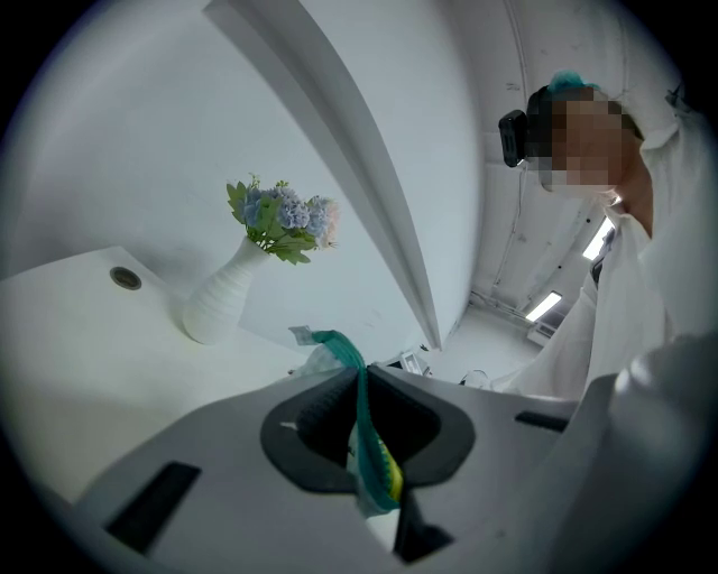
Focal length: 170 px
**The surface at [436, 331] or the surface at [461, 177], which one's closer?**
surface at [461, 177]

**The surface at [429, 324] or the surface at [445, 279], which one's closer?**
surface at [445, 279]

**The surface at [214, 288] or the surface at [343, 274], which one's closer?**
surface at [214, 288]

